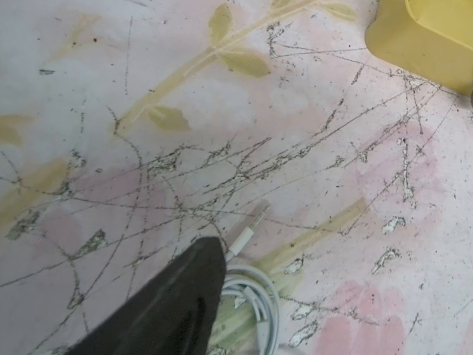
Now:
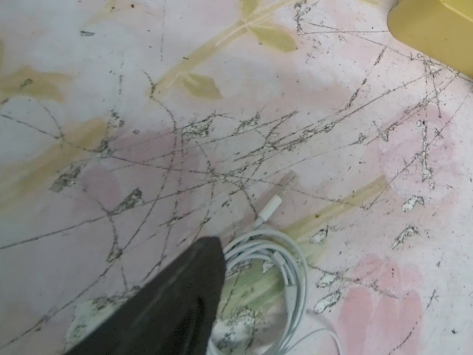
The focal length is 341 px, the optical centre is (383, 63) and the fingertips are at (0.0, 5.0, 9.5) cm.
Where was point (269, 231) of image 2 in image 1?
[240, 265]
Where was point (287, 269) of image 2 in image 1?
[259, 304]
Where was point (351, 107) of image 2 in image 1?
[327, 130]
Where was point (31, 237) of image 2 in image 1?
out of view
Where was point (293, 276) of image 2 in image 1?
[265, 310]
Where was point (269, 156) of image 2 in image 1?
[241, 186]
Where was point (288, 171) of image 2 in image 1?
[261, 200]
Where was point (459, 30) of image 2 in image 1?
[436, 45]
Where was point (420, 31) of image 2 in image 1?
[397, 48]
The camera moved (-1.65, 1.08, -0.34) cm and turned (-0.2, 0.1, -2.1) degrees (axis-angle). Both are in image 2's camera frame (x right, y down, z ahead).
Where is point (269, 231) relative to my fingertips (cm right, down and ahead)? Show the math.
Match in image 1: (240, 265)
Lens distortion: small
Corrected for the turn = (240, 265) rotated by (0.2, -0.1, 2.1) degrees = (232, 258)
Parallax in x = 232 - 269 = -37 px
Pixels from centre = 232 - 383 = -151 px
Depth = (focal length · move right - pixels from centre · move ahead) / parallax = (341 · (-1.65) - (-151) · (-0.34)) / (-37) = (-562.65 - 51.34) / (-37) = -613.99 / (-37) = 16.6 cm
Right of the camera ≈ -5.6 cm
Down from the camera ≈ 7.7 cm
Offset = (right, down, depth) - fingertips = (-5.6, 7.7, 16.6) - (0.0, 5.0, 9.5) = (-5.6, 2.7, 7.1) cm
Between the fingers? no
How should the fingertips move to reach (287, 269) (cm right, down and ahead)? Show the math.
Match in image 1: (259, 304)
Lens distortion: small
Corrected for the turn = (259, 304) rotated by (0.2, -0.1, 2.1) degrees = (250, 298)
Parallax in x = 250 - 287 = -37 px
Pixels from centre = 250 - 383 = -133 px
Depth = (focal length · move right - pixels from centre · move ahead) / parallax = (341 · (-1.65) - (-133) · (-0.34)) / (-37) = (-562.65 - 45.22) / (-37) = -607.87 / (-37) = 16.4 cm
Right of the camera ≈ -4.6 cm
Down from the camera ≈ 9.3 cm
Offset = (right, down, depth) - fingertips = (-4.6, 9.3, 16.4) - (0.0, 5.0, 9.5) = (-4.6, 4.3, 6.9) cm
Between the fingers? no
